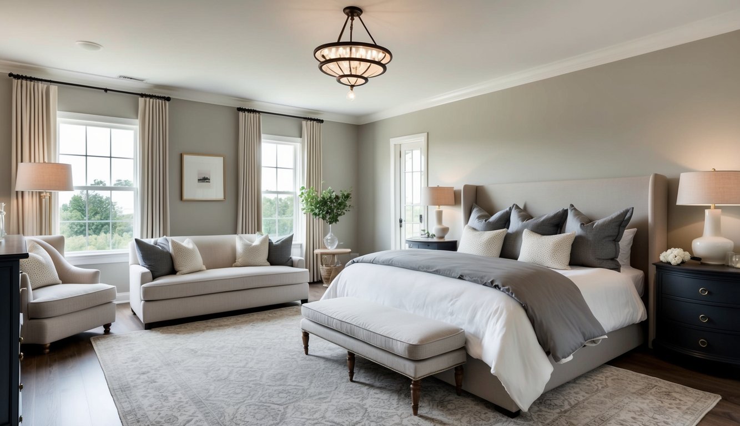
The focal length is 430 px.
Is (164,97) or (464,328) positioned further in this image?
(164,97)

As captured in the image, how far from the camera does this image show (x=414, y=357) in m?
2.40

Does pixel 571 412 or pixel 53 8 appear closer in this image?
pixel 571 412

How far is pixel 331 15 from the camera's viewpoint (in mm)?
3357

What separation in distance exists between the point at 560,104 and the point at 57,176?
204 inches

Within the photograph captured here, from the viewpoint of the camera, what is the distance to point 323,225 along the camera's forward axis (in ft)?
22.6

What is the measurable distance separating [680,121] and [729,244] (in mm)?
1145

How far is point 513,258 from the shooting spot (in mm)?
4117

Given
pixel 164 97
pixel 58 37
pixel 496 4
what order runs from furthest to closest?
1. pixel 164 97
2. pixel 58 37
3. pixel 496 4

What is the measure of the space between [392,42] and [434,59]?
627 millimetres

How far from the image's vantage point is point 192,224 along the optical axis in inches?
226

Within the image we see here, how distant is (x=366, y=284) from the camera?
3582mm

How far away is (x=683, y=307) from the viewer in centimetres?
319

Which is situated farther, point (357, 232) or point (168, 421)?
point (357, 232)

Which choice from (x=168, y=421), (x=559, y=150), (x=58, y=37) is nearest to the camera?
(x=168, y=421)

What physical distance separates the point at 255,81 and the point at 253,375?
354 cm

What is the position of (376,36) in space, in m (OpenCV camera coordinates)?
(0.05, -1.57, 3.79)

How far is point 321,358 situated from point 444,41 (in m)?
2.96

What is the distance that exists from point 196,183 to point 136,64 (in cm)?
172

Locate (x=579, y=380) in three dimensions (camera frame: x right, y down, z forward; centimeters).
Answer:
(145, 116, 296)

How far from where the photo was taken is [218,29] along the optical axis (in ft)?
11.9

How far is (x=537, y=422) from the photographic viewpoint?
7.80 ft

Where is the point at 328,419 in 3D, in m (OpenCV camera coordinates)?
(-0.23, 1.18, 2.43)
